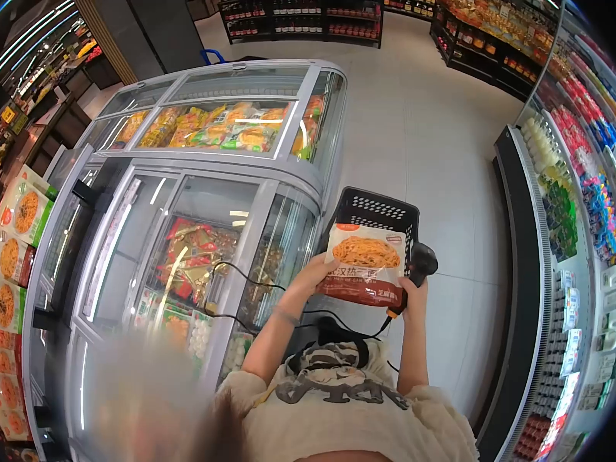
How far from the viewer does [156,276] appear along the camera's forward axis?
3.283 feet

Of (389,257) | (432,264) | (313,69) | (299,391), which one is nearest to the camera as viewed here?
(299,391)

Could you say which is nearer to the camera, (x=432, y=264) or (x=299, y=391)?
(x=299, y=391)

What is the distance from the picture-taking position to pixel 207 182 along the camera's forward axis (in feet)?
2.45

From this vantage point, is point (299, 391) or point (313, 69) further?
point (313, 69)

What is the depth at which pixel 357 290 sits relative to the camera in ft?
1.40

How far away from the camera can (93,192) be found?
2.097ft

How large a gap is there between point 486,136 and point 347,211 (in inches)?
66.86

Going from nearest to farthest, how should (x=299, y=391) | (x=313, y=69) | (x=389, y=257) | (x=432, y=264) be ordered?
(x=299, y=391)
(x=432, y=264)
(x=389, y=257)
(x=313, y=69)

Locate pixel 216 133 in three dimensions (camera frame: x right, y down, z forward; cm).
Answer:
(-47.6, -51.7, 110.2)

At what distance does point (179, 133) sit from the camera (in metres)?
1.25

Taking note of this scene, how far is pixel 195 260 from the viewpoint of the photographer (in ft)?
3.37

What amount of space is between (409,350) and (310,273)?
0.25 metres

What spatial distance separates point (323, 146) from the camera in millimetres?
986

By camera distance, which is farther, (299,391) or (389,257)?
(389,257)

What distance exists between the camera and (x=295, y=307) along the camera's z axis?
42.1 centimetres

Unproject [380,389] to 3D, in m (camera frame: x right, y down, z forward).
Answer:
(0.104, 0.216, 0.260)

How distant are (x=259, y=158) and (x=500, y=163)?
6.641 ft

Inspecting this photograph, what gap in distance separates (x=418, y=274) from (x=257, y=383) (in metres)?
0.35

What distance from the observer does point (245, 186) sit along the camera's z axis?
706mm

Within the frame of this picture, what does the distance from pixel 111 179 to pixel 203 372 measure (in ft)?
2.91

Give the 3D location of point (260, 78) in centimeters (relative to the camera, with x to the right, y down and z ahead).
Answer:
(-28.2, -97.2, 125.8)

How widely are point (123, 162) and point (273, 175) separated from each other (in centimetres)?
73.9
